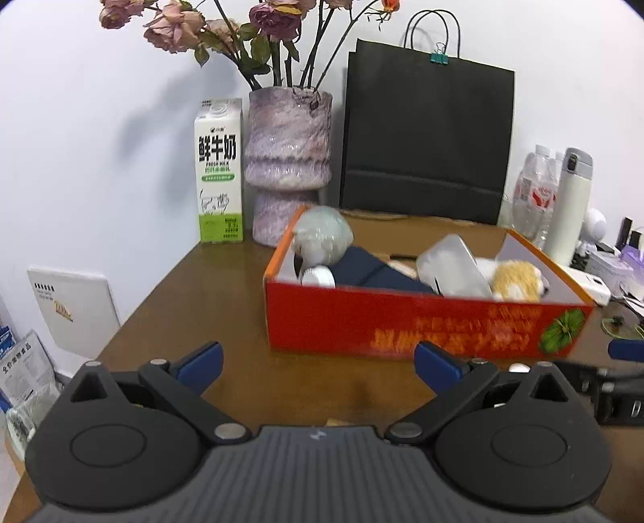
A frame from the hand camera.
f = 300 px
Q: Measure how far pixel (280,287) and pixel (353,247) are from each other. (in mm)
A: Best guess: 139 millimetres.
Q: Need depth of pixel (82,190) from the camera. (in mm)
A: Close to 542 millimetres.
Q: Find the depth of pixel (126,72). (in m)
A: 0.428 metres from the camera.
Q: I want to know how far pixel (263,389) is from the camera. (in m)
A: Maybe 0.218 metres.
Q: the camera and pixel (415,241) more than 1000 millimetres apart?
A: nope
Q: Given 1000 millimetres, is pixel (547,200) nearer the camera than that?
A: yep
